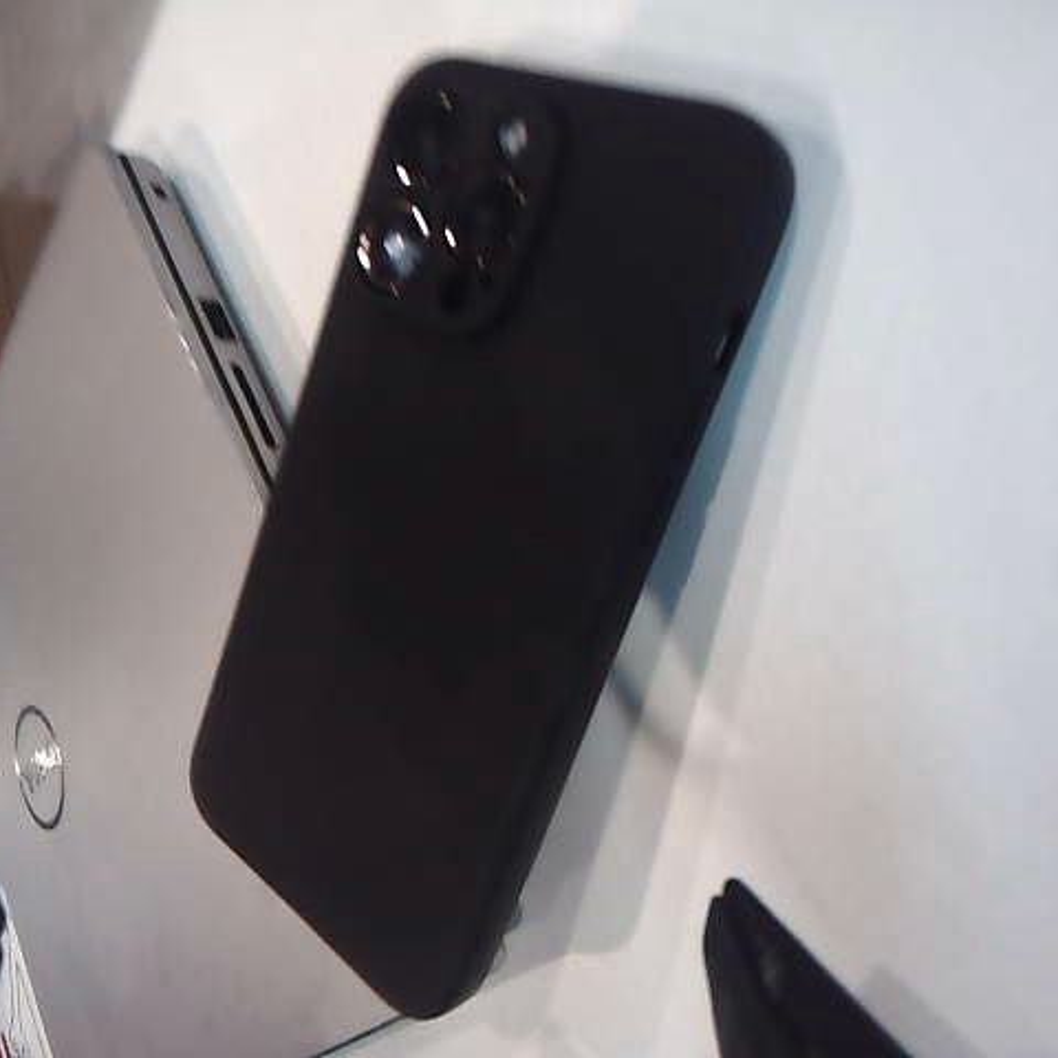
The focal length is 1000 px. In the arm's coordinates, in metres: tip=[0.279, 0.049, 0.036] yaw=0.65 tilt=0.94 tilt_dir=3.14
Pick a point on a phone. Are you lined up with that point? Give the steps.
Phone: at (560, 247)
Where the gripper would land, going straight down: (807, 765)
Offset right in the picture: about -0.034 m
Offset up in the picture: about 0.080 m
Picture right, in the arm's axes = (cos(yaw), sin(yaw)) = (cos(0.65), sin(0.65)) = (0.796, 0.605)
Picture up, in the arm's axes = (-sin(yaw), cos(yaw)) = (-0.605, 0.796)
Move = offset right * picture right + offset up * picture up = -0.034 * (0.796, 0.605) + 0.080 * (-0.605, 0.796) = (-0.075, 0.043) m
New position = tip + move = (0.279, 0.049) + (-0.075, 0.043) = (0.204, 0.092) m
Distance to move = sqrt((-0.075)^2 + 0.043^2) = 0.086 m
Lined up (within 0.02 m)? 0.086 >= 0.02, so no
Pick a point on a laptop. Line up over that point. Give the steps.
Laptop: at (47, 671)
Where the gripper would land, going straight down: (807, 765)
Offset right in the picture: about -0.242 m
Offset up in the picture: about -0.018 m (measured in the arm's xy plane; from this camera angle, the point appears above the landing spot)
Picture right, in the arm's axes = (cos(yaw), sin(yaw)) = (cos(0.65), sin(0.65)) = (0.796, 0.605)
Picture up, in the arm's axes = (-sin(yaw), cos(yaw)) = (-0.605, 0.796)
Move = offset right * picture right + offset up * picture up = -0.242 * (0.796, 0.605) + (-0.018) * (-0.605, 0.796) = (-0.182, -0.161) m
New position = tip + move = (0.279, 0.049) + (-0.182, -0.161) = (0.097, -0.112) m
Distance to move = sqrt((-0.182)^2 + (-0.161)^2) = 0.243 m
Lined up already (within 0.02 m)? 0.243 >= 0.02, so no
